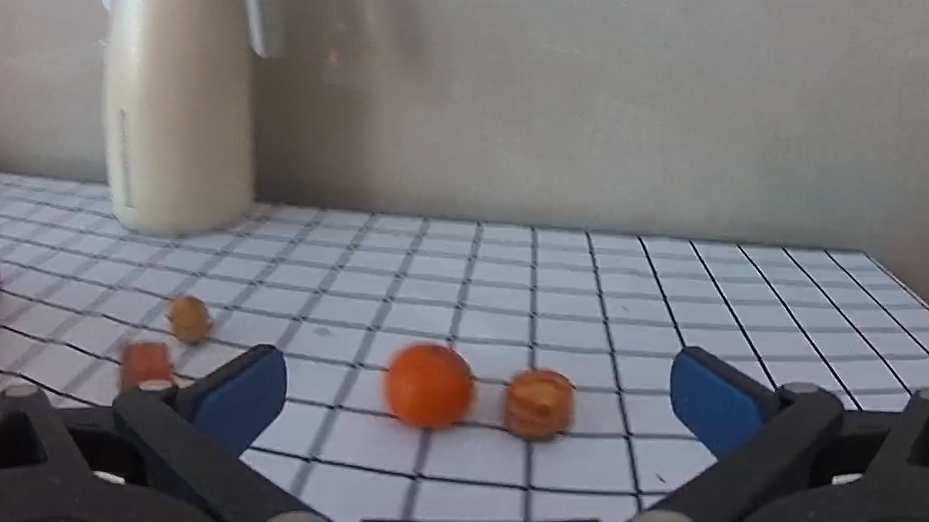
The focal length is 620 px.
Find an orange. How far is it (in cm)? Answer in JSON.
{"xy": [428, 383], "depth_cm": 27.4}
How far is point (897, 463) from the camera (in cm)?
6.2
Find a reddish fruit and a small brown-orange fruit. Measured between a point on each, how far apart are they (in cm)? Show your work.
Reddish fruit: at (149, 362), depth: about 26.6 cm
Small brown-orange fruit: at (539, 403), depth: about 27.5 cm
Offset across the image: about 19.0 cm
Depth offset = 27.5 - 26.6 = 0.9 cm
Total distance = sqrt(offset across the image^2 + depth offset^2) = sqrt(19.0^2 + 0.9^2) = 19.0 cm
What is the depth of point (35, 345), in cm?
29.6
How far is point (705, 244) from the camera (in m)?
0.55
